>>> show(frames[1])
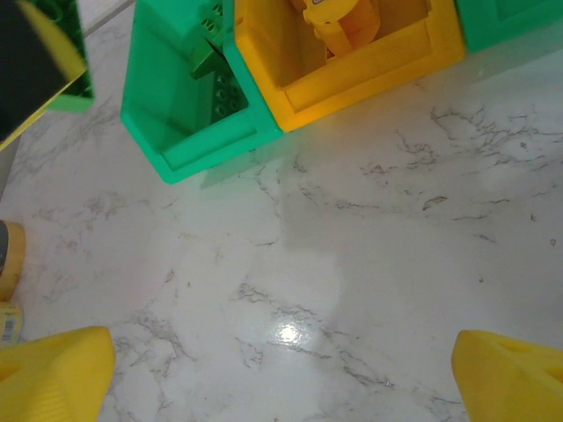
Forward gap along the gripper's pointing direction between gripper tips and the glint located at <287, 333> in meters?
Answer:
Approx. 0.106 m.
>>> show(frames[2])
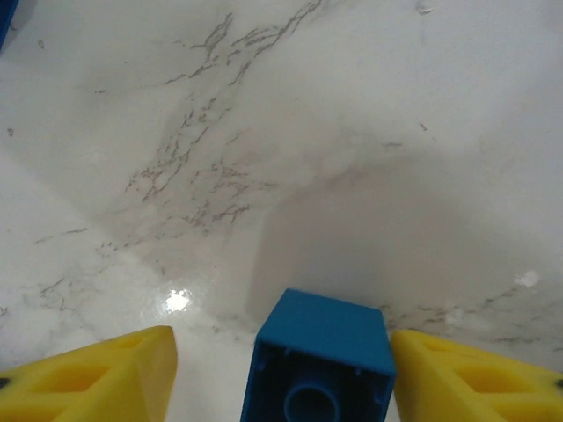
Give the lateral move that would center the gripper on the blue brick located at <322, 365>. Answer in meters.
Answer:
It's 0.009 m right.
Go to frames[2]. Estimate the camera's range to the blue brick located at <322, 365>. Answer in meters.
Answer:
Roughly 0.083 m.
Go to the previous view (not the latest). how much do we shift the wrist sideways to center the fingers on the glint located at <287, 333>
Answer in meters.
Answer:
Probably 0.003 m right.
